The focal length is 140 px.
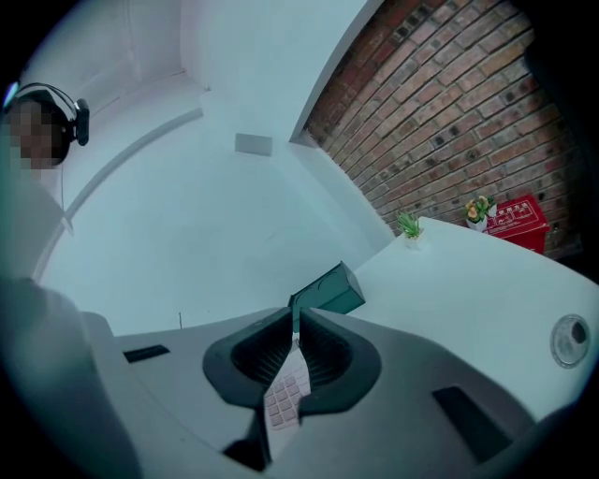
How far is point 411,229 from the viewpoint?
33.0 cm

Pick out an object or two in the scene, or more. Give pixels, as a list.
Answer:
- person (43,122)

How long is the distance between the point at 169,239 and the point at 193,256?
16.7 cm

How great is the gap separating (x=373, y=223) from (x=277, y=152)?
2.587ft

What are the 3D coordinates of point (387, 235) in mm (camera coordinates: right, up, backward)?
(616, 17, -893)

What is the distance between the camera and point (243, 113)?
724mm

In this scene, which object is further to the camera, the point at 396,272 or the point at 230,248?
the point at 230,248

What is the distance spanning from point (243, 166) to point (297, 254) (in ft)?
2.178

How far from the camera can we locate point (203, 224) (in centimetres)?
66.7

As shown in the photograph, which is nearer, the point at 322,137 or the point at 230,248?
the point at 230,248

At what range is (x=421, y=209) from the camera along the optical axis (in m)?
0.641

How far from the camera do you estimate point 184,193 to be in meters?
0.660

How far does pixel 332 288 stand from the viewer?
0.398m

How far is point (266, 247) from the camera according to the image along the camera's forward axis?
29.93 inches

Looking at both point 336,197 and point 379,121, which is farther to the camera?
point 336,197

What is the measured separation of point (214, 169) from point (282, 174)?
0.437m

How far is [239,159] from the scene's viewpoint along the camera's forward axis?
823mm

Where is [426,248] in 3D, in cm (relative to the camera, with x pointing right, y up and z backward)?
(35.8, -3.0, -31.7)
